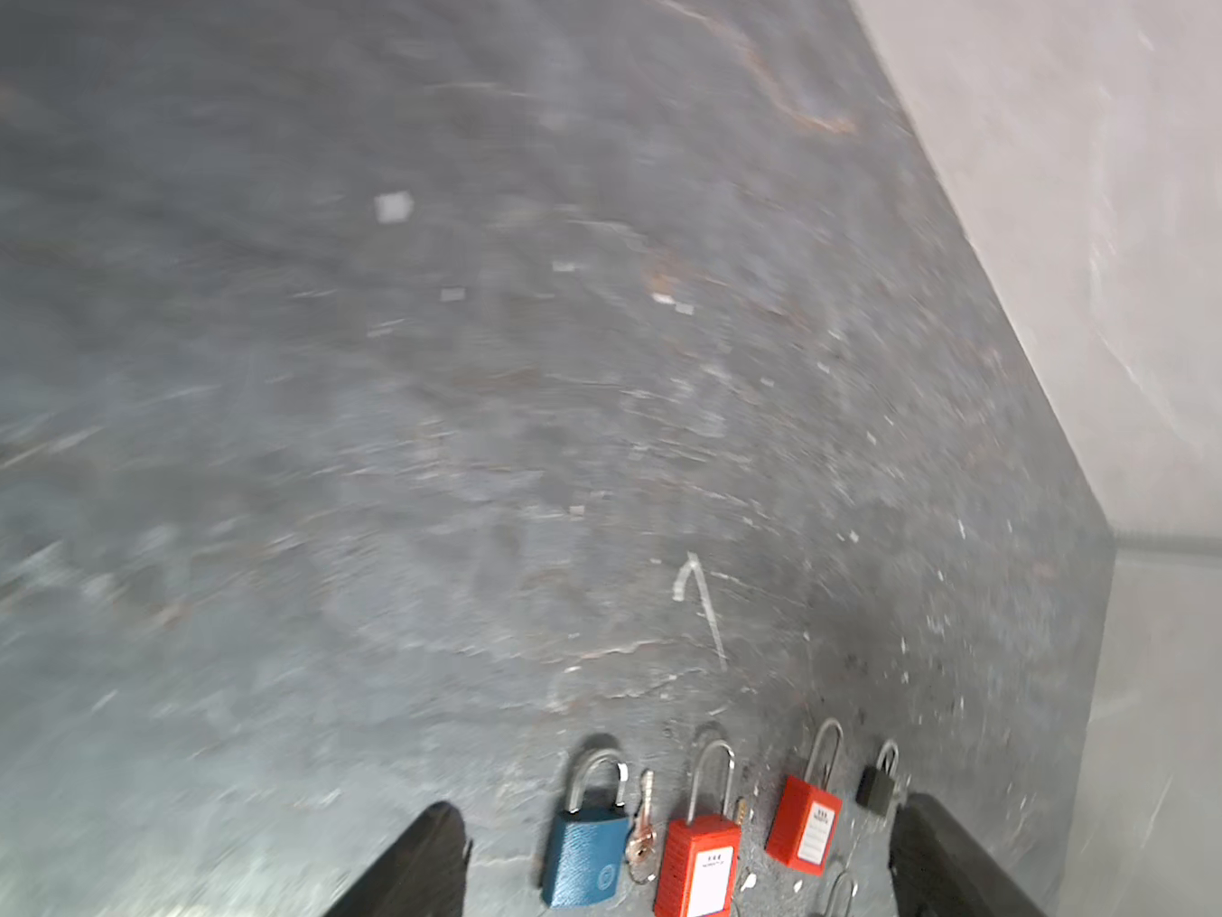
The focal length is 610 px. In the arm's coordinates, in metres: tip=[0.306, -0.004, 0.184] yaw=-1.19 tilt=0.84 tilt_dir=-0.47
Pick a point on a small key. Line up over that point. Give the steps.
Small key: pixel (640, 828)
Going straight down, the gripper lands at: (374, 659)
Error right in the image ≈ 0.128 m
Error up in the image ≈ -0.097 m
Image right, in the arm's axes = (cos(yaw), sin(yaw)) = (cos(-1.19), sin(-1.19)) = (0.372, -0.928)
Image up, in the arm's axes = (-sin(yaw), cos(yaw)) = (0.928, 0.372)
Move = error right × image right + error up × image up = 0.128 × (0.372, -0.928) + (-0.097) × (0.928, 0.372) = (-0.042, -0.155) m
Target = tip + move = (0.306, -0.004) + (-0.042, -0.155) = (0.264, -0.159) m
Distance to move = √((-0.042)² + (-0.155)²) = 0.161 m
Lined up before moving (within 0.02 m)? 0.161 ≥ 0.02, so no
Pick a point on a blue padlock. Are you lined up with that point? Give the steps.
Blue padlock: pixel (586, 857)
Going straight down, the gripper lands at: (374, 659)
Error right in the image ≈ 0.089 m
Error up in the image ≈ -0.093 m
Image right, in the arm's axes = (cos(yaw), sin(yaw)) = (cos(-1.19), sin(-1.19)) = (0.372, -0.928)
Image up, in the arm's axes = (-sin(yaw), cos(yaw)) = (0.928, 0.372)
Move = error right × image right + error up × image up = 0.089 × (0.372, -0.928) + (-0.093) × (0.928, 0.372) = (-0.053, -0.117) m
Target = tip + move = (0.306, -0.004) + (-0.053, -0.117) = (0.253, -0.121) m
Distance to move = √((-0.053)² + (-0.117)²) = 0.128 m
Lined up (within 0.02 m)? 0.128 ≥ 0.02, so no
